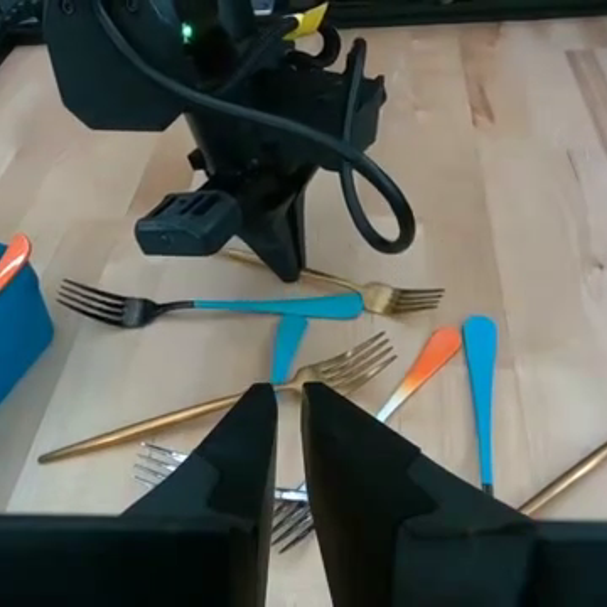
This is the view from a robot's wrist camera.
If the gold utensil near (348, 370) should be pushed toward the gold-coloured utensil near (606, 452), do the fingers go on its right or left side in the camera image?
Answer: left
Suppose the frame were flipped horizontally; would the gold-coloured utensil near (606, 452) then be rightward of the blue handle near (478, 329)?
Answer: no
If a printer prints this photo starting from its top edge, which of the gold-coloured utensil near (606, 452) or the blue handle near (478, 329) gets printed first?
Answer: the blue handle
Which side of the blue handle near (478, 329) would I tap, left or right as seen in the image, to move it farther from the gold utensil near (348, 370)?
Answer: left
